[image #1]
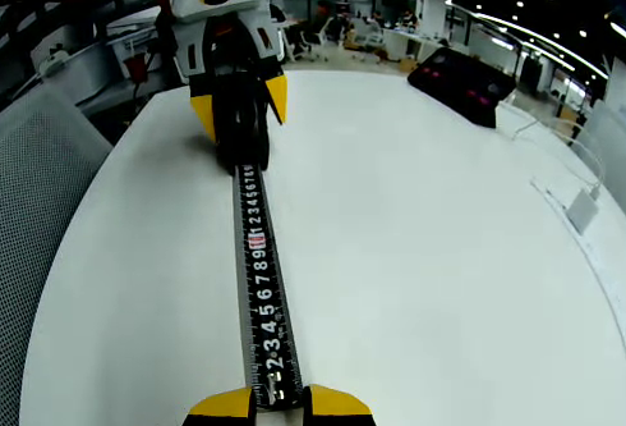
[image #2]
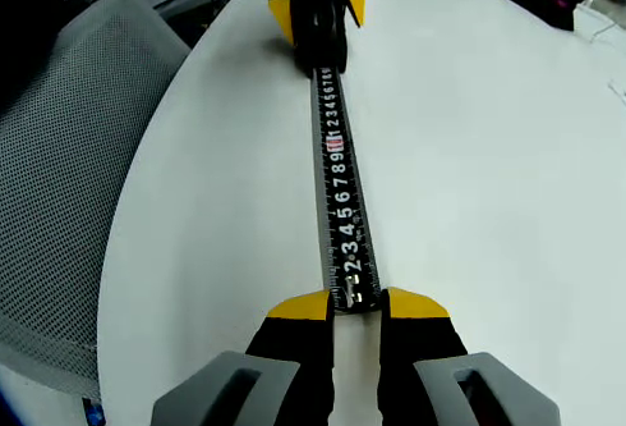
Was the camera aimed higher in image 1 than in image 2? yes
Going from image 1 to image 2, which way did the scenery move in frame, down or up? up
